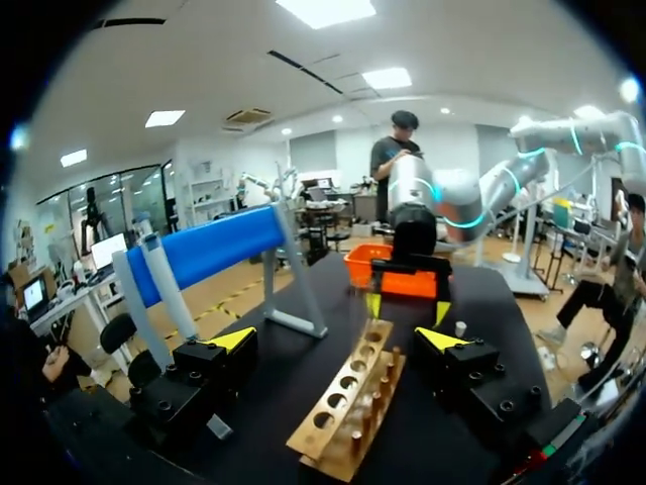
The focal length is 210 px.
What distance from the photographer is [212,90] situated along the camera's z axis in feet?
6.302

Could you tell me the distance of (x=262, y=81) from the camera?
6.857 feet

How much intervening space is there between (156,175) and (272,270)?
5952 mm

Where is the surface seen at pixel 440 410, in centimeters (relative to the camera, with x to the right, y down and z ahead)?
(15.9, 23.4, 22.5)

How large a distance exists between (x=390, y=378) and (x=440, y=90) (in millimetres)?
3985

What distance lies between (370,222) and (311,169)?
2915 millimetres

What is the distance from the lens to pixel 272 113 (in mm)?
3476

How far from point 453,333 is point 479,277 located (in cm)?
32.4

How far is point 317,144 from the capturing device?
552.9 cm

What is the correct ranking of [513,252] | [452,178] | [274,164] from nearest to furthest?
[452,178], [513,252], [274,164]

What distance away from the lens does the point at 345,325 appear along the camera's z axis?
1.498 ft

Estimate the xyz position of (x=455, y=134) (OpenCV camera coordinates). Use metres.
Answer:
(2.923, -2.826, 3.952)

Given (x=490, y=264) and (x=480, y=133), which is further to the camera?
(x=480, y=133)

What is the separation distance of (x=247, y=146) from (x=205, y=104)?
2.589 m

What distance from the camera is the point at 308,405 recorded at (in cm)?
26.6

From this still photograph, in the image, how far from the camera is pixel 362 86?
260.3 centimetres

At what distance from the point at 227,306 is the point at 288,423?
1986mm

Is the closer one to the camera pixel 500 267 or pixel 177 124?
pixel 500 267

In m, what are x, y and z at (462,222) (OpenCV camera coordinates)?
(0.283, -0.066, 0.406)

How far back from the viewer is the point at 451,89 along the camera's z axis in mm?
2308

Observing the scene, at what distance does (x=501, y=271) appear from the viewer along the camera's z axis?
76.14 inches

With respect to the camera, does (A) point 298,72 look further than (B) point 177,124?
No

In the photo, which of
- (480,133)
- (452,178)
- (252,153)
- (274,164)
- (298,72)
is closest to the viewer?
(452,178)
